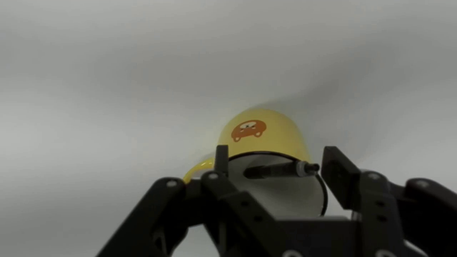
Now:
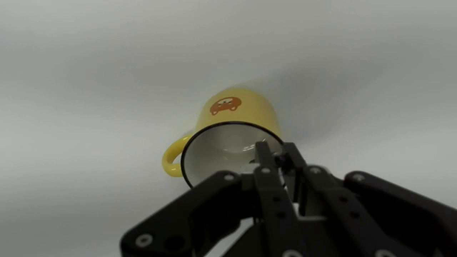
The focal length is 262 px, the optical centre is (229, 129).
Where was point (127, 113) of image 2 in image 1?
[141, 137]
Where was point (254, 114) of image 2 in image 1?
[283, 141]
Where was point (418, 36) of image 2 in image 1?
out of view
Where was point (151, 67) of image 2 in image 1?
[167, 88]
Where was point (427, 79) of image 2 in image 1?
out of view
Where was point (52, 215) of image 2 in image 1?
[64, 242]
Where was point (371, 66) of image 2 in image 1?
[411, 82]
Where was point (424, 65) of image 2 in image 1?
out of view
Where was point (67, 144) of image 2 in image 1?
[79, 169]
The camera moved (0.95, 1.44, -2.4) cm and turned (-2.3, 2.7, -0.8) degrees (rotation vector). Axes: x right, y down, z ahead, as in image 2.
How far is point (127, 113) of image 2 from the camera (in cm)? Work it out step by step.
In image 1: (141, 137)
Lens distortion: small
Without the rotation = (141, 137) rotated by (2.3, -2.7, 0.8) degrees = (127, 125)
Parallax in y = 125 − 113 = 12 px
Pixels from centre = 125 − 129 = -4 px
Depth = (focal length × move down − pixels from centre × move ahead) / parallax = (262 × 1.44 − (-4) × (-2.4)) / 12 = (377.28 − 9.6) / 12 = 367.68 / 12 = 30.6 cm
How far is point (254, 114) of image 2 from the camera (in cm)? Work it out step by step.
In image 1: (283, 141)
Lens distortion: small
Without the rotation = (283, 141) rotated by (2.3, -2.7, 0.8) degrees = (270, 131)
Parallax in y = 131 − 114 = 17 px
Pixels from centre = 131 − 129 = 2 px
Depth = (focal length × move down − pixels from centre × move ahead) / parallax = (262 × 1.44 − 2 × (-2.4)) / 17 = (377.28 − (-4.8)) / 17 = 382.08 / 17 = 22.5 cm
